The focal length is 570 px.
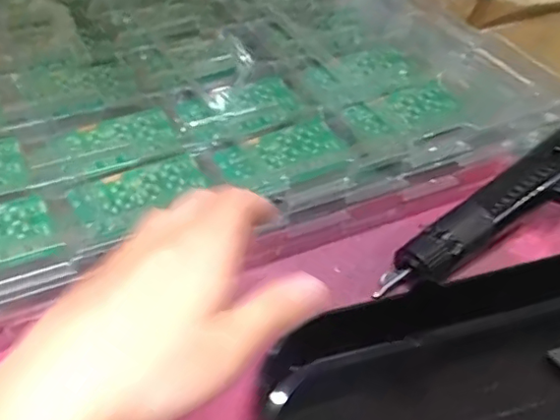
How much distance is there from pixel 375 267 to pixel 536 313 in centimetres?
10.5

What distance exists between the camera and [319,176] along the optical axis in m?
0.42

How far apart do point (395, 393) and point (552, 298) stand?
0.14 meters

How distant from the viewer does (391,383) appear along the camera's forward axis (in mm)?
359

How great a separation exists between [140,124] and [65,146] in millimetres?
60

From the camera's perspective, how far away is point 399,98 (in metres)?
0.51

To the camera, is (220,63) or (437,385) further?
(220,63)

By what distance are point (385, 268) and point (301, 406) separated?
0.463ft

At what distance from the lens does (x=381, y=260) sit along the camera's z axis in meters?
0.44

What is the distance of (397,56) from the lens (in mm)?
559

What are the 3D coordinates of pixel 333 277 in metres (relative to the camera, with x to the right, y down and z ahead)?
(0.035, 0.050, 0.419)

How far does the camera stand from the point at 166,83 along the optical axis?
485mm

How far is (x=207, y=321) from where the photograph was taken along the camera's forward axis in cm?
20.9

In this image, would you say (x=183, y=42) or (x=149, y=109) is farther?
(x=183, y=42)

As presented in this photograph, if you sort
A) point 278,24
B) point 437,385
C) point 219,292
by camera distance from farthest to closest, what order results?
point 278,24, point 437,385, point 219,292

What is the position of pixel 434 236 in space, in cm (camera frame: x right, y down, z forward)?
(10.1, 2.2, 42.6)

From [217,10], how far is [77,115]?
204mm

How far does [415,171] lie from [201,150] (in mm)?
154

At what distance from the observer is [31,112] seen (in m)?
0.43

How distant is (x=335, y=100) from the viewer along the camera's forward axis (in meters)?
0.49

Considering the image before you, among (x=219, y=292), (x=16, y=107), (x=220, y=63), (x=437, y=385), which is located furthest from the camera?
(x=220, y=63)

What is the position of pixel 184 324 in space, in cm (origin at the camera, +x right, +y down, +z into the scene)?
(-3.5, 4.1, 20.1)

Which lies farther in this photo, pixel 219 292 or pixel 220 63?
pixel 220 63
